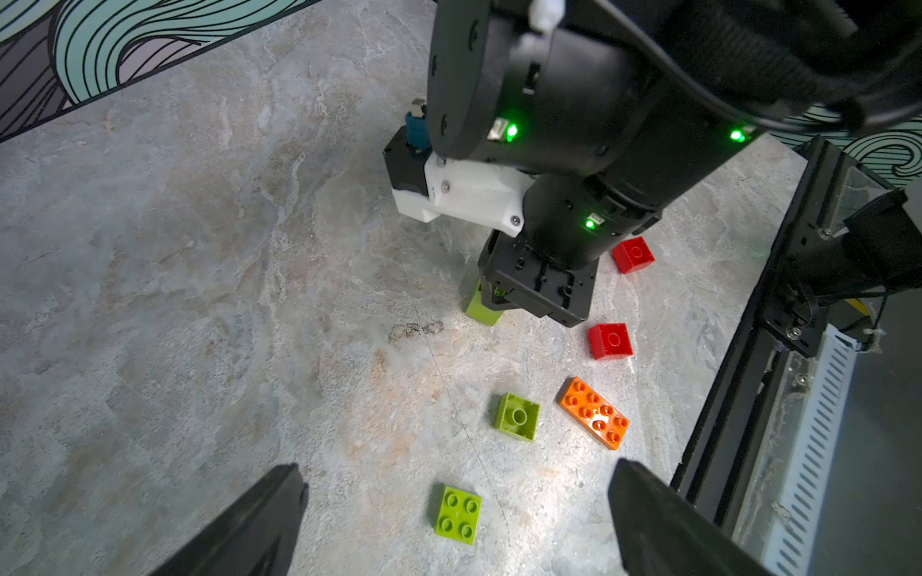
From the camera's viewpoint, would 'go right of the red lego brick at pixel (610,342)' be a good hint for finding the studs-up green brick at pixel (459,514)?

No

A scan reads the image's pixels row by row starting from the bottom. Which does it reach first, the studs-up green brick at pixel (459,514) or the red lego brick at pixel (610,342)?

The studs-up green brick

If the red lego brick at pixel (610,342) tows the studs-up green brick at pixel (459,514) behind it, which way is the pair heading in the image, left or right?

Right

